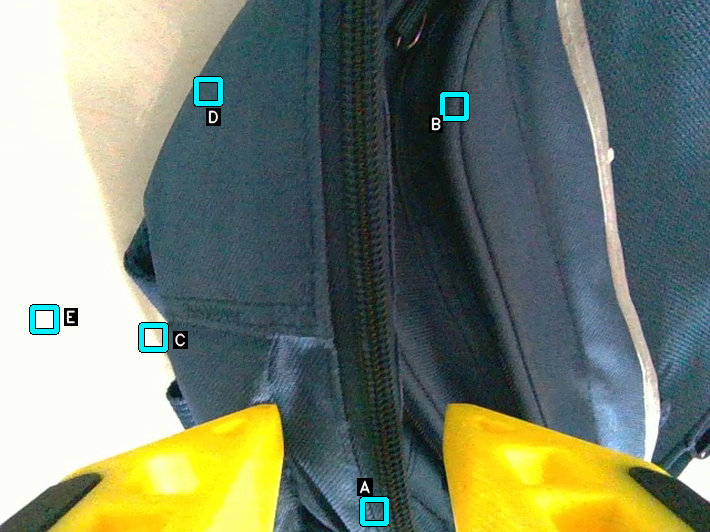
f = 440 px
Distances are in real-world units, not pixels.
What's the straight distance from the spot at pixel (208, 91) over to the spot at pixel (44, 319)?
Approximately 9.1 cm.
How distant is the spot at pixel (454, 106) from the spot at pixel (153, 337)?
Approximately 12.1 cm.
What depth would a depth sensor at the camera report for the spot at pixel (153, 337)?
Approximately 14.9 cm.
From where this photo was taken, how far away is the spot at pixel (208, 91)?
Approximately 9.2 cm.
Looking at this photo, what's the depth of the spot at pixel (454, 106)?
Approximately 11.5 cm.
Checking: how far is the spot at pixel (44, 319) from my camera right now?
Approximately 13.1 cm.
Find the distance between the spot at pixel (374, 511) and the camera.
Approximately 8.5 cm.
